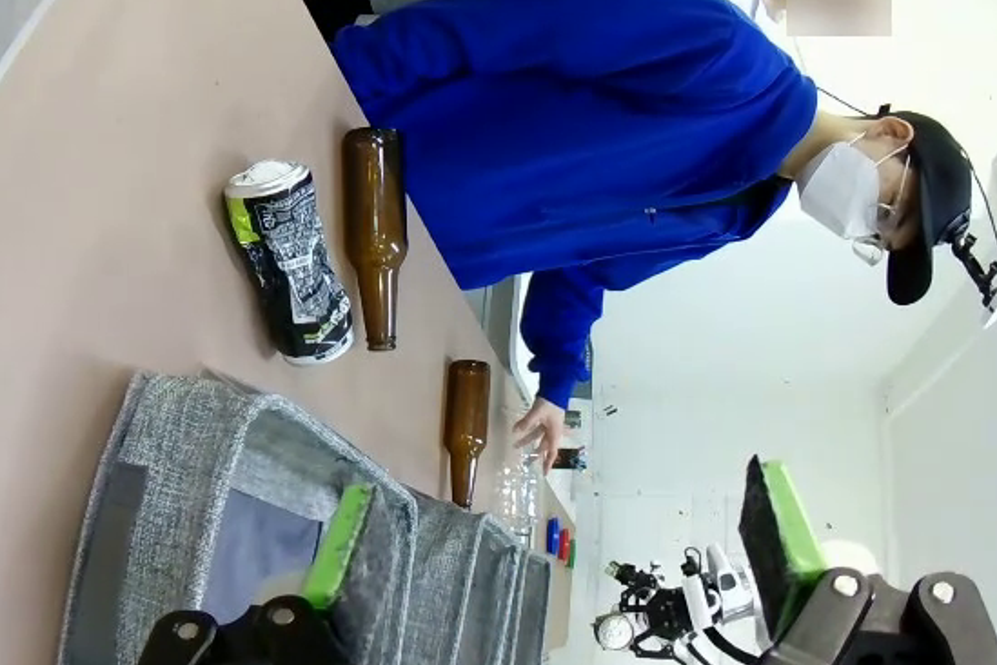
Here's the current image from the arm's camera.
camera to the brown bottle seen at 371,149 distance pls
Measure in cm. roughly 53.9 cm
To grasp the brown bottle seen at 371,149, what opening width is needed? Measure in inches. roughly 2.0 in
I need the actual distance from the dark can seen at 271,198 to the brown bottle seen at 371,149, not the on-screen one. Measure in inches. roughly 7.0 in
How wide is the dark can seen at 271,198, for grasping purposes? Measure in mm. roughly 54 mm
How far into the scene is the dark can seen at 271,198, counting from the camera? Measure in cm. roughly 38.2 cm
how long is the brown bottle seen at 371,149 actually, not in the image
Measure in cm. roughly 19.1 cm
